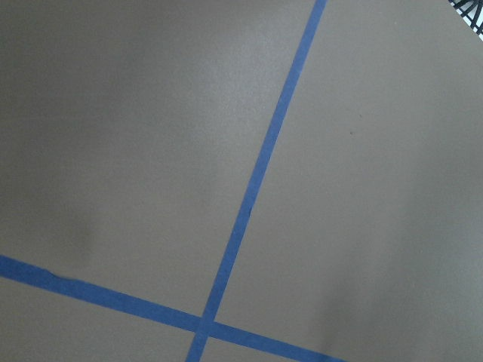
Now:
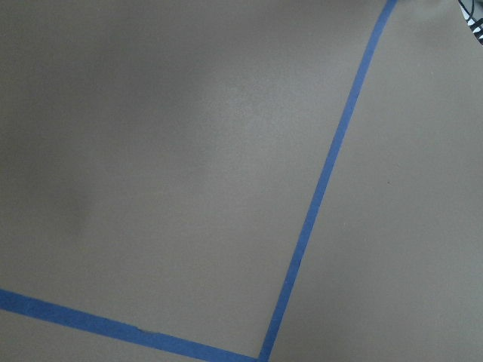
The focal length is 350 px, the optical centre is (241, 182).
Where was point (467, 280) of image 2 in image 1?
[444, 245]
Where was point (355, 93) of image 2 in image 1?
[309, 35]
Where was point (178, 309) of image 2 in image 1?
[101, 254]
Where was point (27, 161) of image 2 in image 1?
out of view
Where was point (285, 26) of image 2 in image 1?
out of view
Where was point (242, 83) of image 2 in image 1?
[178, 9]
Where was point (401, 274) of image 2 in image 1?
[369, 234]
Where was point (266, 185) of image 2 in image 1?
[209, 122]
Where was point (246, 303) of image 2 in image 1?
[186, 252]
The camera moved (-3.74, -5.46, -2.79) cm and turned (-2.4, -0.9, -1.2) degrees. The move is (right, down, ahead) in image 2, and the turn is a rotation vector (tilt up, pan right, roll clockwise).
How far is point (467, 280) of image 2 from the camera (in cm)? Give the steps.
Match in image 1: (444, 245)
Lens distortion: small
Without the rotation = (444, 245) rotated by (2.4, 0.9, 1.2) degrees = (449, 235)
Shift in y = 235 - 280 = -45 px
Pixels from centre = 235 - 182 = 53 px
Depth = (focal length * move down - pixels from centre * move ahead) / shift = (350 * (-5.46) - 53 * (-2.79)) / (-45) = (-1911 - (-147.87)) / (-45) = -1763.13 / (-45) = 39.2 cm
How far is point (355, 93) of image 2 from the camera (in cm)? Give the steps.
Match in image 1: (309, 35)
Lens distortion: small
Without the rotation = (309, 35) rotated by (2.4, 0.9, 1.2) degrees = (319, 18)
Shift in y = 18 - 93 = -75 px
Pixels from centre = 18 - 182 = -164 px
Depth = (focal length * move down - pixels from centre * move ahead) / shift = (350 * (-5.46) - (-164) * (-2.79)) / (-75) = (-1911 - 457.56) / (-75) = -2368.56 / (-75) = 31.6 cm
